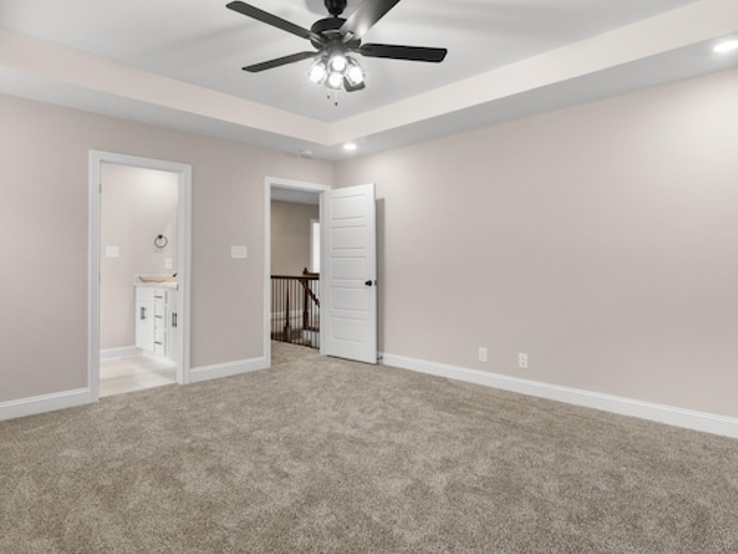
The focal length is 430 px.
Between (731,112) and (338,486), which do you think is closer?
(338,486)

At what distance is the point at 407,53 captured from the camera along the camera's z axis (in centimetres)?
253

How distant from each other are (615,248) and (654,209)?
384mm

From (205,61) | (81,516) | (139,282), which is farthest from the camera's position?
(139,282)

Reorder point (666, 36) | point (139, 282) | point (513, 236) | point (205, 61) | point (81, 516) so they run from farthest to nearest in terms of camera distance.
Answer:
point (139, 282)
point (513, 236)
point (205, 61)
point (666, 36)
point (81, 516)

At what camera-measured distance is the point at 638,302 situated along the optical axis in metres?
3.36

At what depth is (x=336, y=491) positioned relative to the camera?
2221 millimetres

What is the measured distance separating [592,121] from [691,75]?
2.19ft

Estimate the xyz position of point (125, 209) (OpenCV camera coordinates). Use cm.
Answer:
(-315, -86, 550)

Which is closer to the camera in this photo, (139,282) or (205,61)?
(205,61)

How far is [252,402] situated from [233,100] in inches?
110

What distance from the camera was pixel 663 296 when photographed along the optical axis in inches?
128

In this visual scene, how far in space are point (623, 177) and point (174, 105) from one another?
12.2 ft

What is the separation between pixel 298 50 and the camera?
3.23 metres

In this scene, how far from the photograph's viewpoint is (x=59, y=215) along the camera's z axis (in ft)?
11.4

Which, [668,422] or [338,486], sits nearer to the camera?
[338,486]

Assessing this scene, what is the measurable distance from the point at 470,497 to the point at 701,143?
2.89 metres

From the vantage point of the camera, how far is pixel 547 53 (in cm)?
327

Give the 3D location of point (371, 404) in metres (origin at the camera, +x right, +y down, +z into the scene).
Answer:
(0.02, 1.07, 3.61)

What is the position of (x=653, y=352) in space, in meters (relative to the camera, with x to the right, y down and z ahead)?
(2.14, 0.57, 3.29)

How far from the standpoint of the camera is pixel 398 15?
276cm

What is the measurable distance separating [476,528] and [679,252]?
254 centimetres

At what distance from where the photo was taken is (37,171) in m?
3.36
